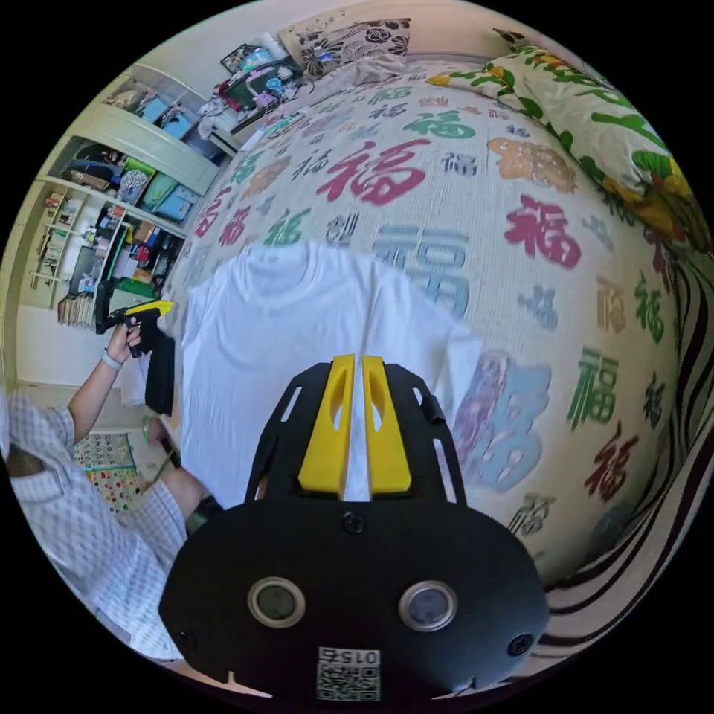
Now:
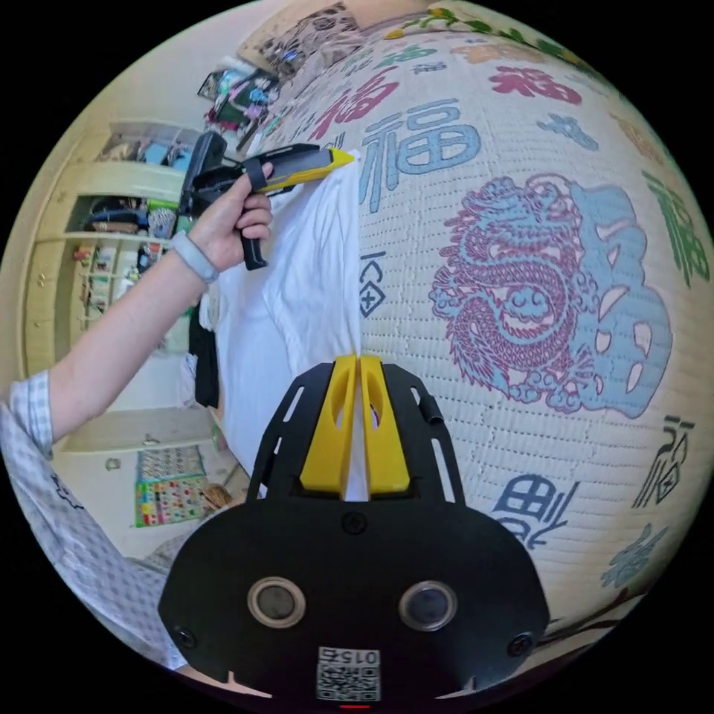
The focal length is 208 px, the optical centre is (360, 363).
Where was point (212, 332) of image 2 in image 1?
[172, 339]
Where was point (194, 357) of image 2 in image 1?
[147, 358]
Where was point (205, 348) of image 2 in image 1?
[163, 353]
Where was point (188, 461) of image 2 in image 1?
[118, 451]
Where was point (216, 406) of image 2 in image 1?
[169, 414]
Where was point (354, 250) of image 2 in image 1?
hidden
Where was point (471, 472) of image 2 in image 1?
hidden
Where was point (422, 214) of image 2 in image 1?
[405, 351]
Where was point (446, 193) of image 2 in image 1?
[426, 341]
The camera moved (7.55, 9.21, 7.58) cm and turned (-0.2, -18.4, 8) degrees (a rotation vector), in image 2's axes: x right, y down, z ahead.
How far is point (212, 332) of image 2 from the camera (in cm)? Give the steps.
In image 1: (172, 339)
Lens distortion: too large to triangulate
Estimated depth ~ 58.1 cm
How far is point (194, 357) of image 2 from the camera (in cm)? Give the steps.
In image 1: (147, 358)
Lens distortion: too large to triangulate
Estimated depth ~ 65.5 cm
